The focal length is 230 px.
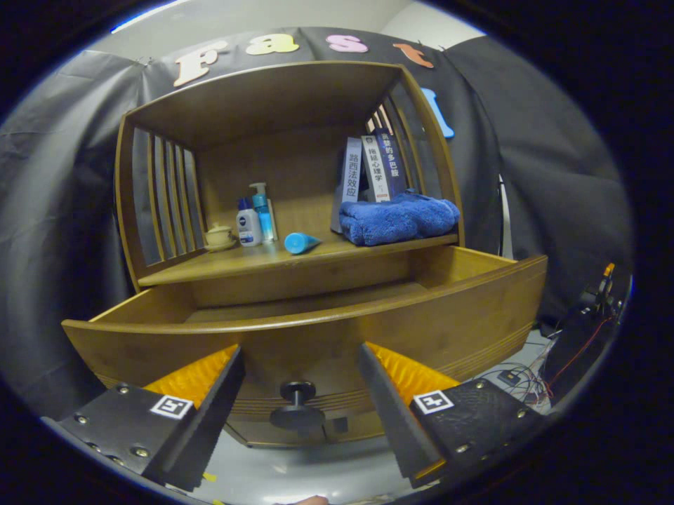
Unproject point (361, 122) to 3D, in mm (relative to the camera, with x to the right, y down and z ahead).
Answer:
(90, -457, 599)

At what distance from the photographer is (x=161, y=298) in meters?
0.298

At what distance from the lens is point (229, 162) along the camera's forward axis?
584 mm

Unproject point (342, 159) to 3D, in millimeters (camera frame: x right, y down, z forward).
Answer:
(21, -258, 517)

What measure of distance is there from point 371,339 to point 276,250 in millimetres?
311

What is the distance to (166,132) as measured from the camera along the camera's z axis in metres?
0.372

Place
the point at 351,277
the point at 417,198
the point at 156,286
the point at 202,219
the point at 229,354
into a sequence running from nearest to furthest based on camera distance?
the point at 229,354 < the point at 156,286 < the point at 417,198 < the point at 351,277 < the point at 202,219

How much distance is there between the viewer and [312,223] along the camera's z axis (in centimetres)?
64.4

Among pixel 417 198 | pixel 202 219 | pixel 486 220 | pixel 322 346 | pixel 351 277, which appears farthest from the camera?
pixel 486 220

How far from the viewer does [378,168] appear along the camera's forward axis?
48.1cm

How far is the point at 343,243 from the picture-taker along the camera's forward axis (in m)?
0.371

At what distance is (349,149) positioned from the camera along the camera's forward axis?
1.547 feet

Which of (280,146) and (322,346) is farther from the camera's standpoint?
(280,146)

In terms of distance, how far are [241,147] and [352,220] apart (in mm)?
506

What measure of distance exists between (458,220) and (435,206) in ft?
0.151

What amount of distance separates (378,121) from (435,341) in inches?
24.32

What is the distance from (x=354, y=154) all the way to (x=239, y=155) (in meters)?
0.354

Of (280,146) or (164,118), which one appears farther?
(280,146)

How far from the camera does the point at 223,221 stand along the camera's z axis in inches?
24.01

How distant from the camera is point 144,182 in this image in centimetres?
58.2

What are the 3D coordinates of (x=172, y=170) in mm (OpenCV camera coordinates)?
(-403, -247, 436)

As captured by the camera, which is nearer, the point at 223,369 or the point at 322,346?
the point at 223,369

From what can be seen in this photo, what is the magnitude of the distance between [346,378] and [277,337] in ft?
0.214
